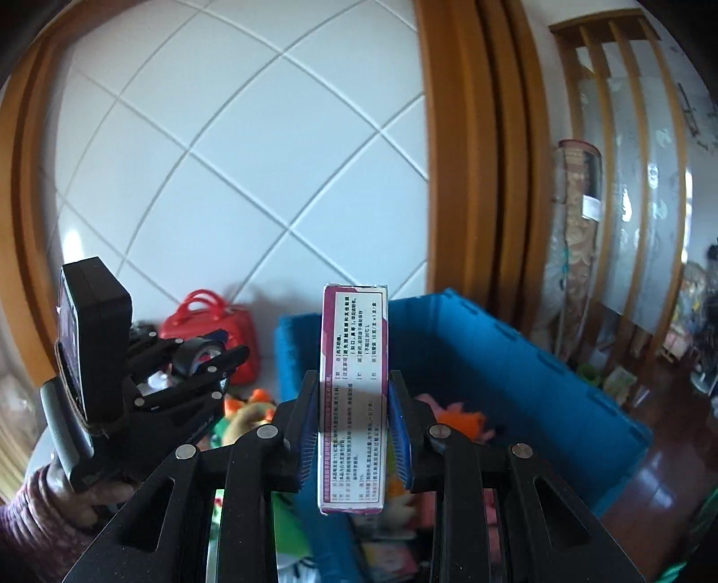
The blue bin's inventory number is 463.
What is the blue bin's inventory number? 463
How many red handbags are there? There is one red handbag.
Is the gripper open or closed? The gripper is closed around a small printed carton.
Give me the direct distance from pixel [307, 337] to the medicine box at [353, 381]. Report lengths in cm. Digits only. 48.2
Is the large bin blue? Yes, the large bin is blue.
